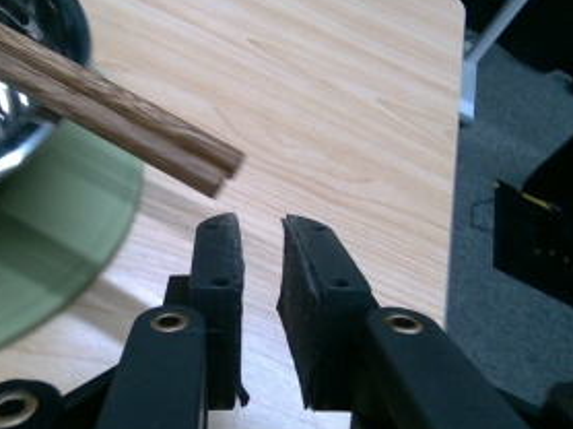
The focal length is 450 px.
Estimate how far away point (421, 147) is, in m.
0.227
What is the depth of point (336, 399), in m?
0.081
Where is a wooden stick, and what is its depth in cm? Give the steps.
Pixel: (122, 118)
Endpoints: (33, 96), (56, 54)
Size in pixels = sqrt((56 - 33)**2 + (96 - 54)**2) = 48 px
Real size ~ 1.1 cm
Depth = focal length * real size / size in pixels = 450 * 1.1 / 48 = 10.3 cm
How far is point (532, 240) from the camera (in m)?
1.134
